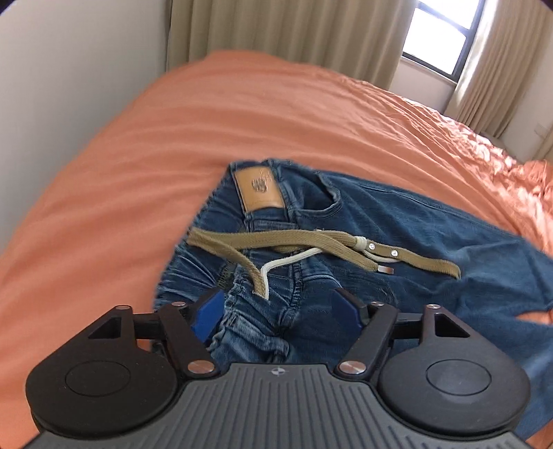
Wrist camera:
the spot at pixel [272, 99] depth (from camera): 0.534 m.
the spot at pixel [304, 51] depth: 1.311 m.
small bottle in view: No.
